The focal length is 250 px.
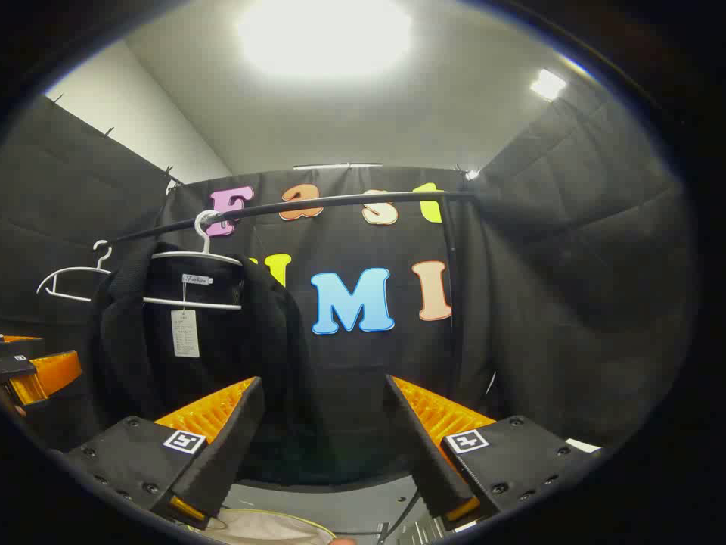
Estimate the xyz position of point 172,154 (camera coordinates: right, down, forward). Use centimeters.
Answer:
(-179.7, -136.2, 155.7)

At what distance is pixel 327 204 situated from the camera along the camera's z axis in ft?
1.214

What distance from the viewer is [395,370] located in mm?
921

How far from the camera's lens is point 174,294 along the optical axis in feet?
1.001

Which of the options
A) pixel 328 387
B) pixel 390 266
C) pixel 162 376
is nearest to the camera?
pixel 162 376

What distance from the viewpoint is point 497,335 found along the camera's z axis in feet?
3.084

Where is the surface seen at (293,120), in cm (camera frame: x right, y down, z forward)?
(-63.9, -180.8, 199.8)

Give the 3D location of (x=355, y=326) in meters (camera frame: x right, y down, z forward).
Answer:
(-0.028, 0.248, 0.963)

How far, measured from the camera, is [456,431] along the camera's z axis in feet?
0.257

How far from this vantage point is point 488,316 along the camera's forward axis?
100.3 cm

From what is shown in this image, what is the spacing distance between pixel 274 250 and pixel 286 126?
6.487ft

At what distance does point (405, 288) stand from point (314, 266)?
0.404 meters

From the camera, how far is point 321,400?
0.849 metres

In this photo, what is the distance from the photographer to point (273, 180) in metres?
1.186

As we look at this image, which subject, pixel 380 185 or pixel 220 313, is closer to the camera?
pixel 220 313

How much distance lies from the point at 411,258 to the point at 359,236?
256 millimetres

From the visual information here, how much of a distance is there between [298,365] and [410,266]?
2.524 feet

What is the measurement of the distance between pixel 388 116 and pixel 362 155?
0.692 meters

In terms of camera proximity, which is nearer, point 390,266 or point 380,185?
point 390,266

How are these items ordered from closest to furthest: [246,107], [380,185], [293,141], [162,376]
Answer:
[162,376]
[380,185]
[246,107]
[293,141]

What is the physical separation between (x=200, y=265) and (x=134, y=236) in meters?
0.232

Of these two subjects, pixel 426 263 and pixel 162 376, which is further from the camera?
pixel 426 263

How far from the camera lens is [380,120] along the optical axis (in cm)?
212.6
